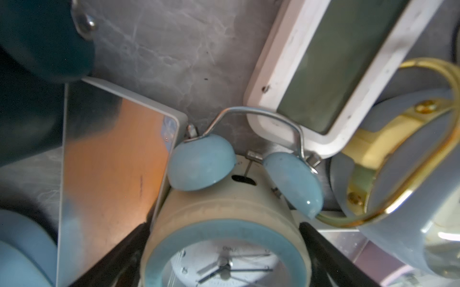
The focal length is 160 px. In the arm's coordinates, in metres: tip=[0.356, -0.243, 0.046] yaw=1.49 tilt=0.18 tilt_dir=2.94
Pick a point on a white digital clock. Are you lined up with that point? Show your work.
White digital clock: pixel (323, 74)
Spot straight below the gripper: (225, 231)
Error right in the picture: about 0.043 m
Error up in the picture: about 0.082 m
Picture right, in the arm's axes = (cos(yaw), sin(yaw)) = (cos(1.49), sin(1.49)) = (0.081, 0.997)
Picture up, in the arm's axes = (-sin(yaw), cos(yaw)) = (-0.997, 0.081)
Move = error right * picture right + error up * picture up = 0.043 * (0.081, 0.997) + 0.082 * (-0.997, 0.081) = (-0.078, 0.050) m
New position = tip + move = (0.356, -0.243) + (-0.078, 0.050) = (0.278, -0.193) m
Length of the move = sqrt((-0.078)^2 + 0.050^2) = 0.093 m
Lined up (within 0.02 m)? 0.093 >= 0.02, so no
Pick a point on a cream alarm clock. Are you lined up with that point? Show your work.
Cream alarm clock: pixel (224, 223)
Spot straight below the gripper: (225, 231)
Error right in the picture: about -0.001 m
Error up in the picture: about 0.029 m
Picture right, in the arm's axes = (cos(yaw), sin(yaw)) = (cos(1.49), sin(1.49)) = (0.081, 0.997)
Picture up, in the arm's axes = (-sin(yaw), cos(yaw)) = (-0.997, 0.081)
Move = error right * picture right + error up * picture up = -0.001 * (0.081, 0.997) + 0.029 * (-0.997, 0.081) = (-0.029, 0.001) m
New position = tip + move = (0.356, -0.243) + (-0.029, 0.001) = (0.327, -0.242) m
Length of the move = sqrt((-0.029)^2 + 0.001^2) = 0.029 m
Lined up (within 0.02 m)? 0.029 >= 0.02, so no
